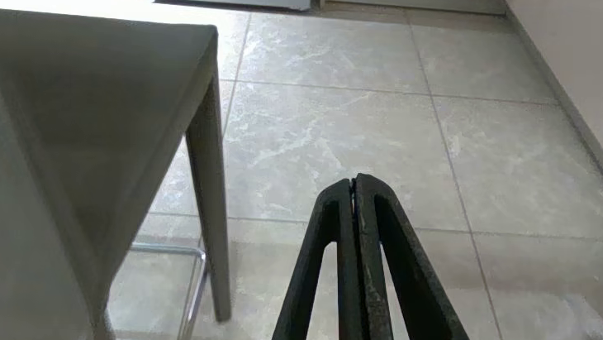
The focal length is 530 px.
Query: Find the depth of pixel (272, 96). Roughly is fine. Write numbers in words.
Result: Five feet.
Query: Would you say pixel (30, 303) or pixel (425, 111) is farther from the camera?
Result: Pixel (425, 111).
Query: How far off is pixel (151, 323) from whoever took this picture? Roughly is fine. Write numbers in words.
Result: Three feet.
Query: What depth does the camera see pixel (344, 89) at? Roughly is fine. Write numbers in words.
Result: Six feet.
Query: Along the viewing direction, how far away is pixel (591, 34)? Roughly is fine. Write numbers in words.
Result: Five feet.
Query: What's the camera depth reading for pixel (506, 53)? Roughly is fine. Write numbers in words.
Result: Six feet.
